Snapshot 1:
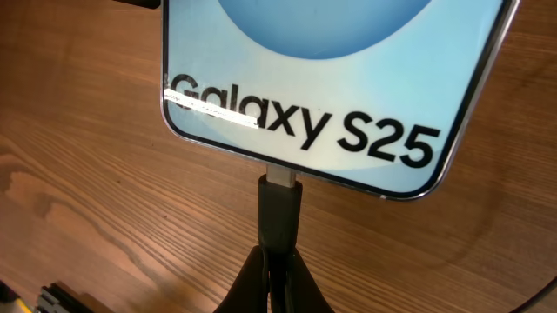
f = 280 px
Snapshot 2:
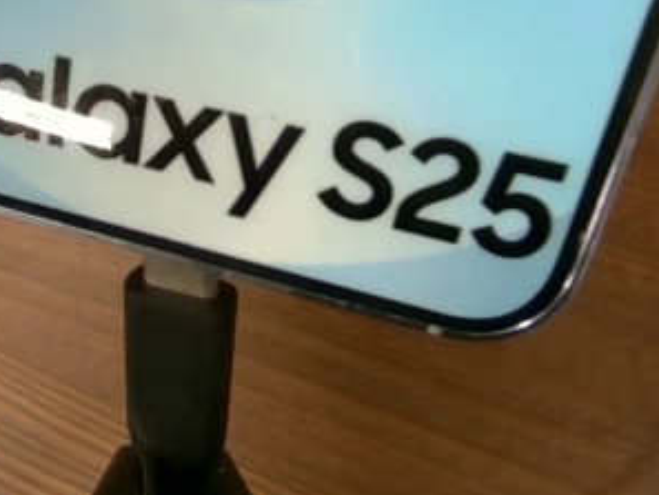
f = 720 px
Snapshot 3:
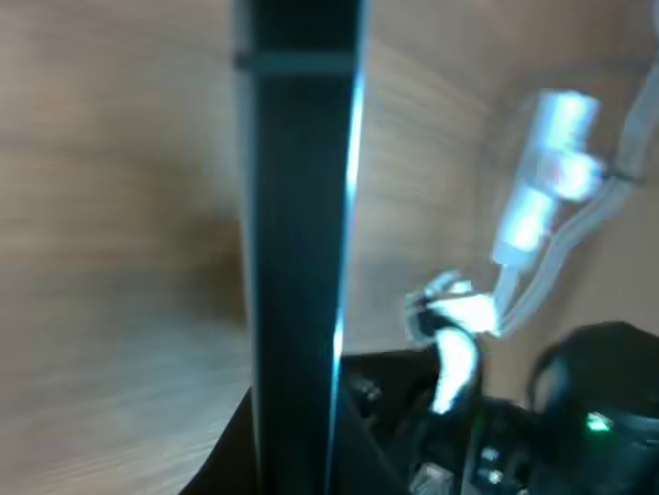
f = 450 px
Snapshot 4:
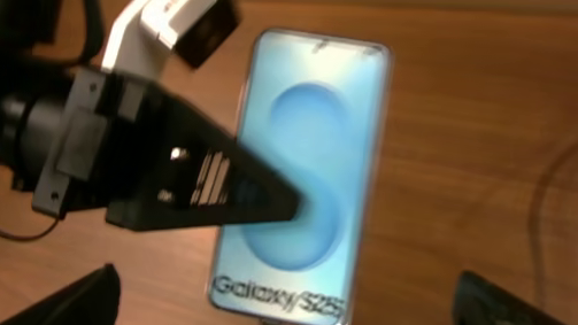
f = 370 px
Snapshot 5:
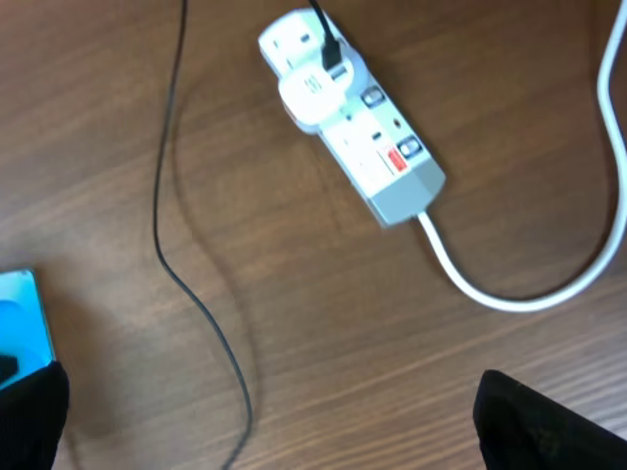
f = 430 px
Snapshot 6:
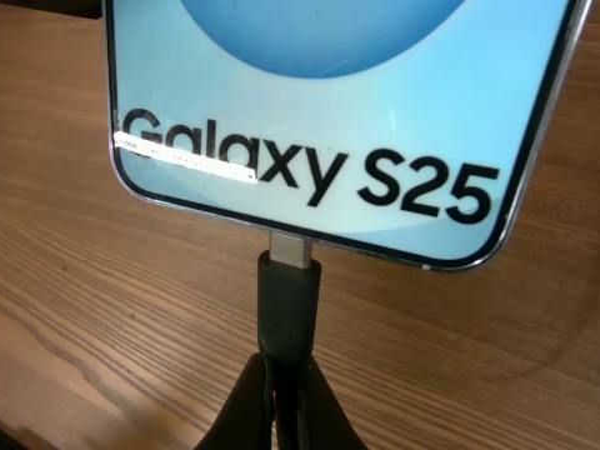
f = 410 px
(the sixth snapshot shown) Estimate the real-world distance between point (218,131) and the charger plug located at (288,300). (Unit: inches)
1.5 in

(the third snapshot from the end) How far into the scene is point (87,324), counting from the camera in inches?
3.2 in

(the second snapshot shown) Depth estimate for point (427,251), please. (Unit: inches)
2.6 in

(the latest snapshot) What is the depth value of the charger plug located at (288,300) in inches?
3.3 in

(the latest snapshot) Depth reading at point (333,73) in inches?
2.4 in

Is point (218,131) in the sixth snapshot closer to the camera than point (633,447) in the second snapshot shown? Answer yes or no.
yes

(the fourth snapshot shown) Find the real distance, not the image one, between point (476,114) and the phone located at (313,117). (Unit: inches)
13.6 in

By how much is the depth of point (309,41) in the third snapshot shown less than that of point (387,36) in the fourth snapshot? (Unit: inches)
18.9 in

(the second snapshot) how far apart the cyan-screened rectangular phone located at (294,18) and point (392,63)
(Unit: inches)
0.4 in

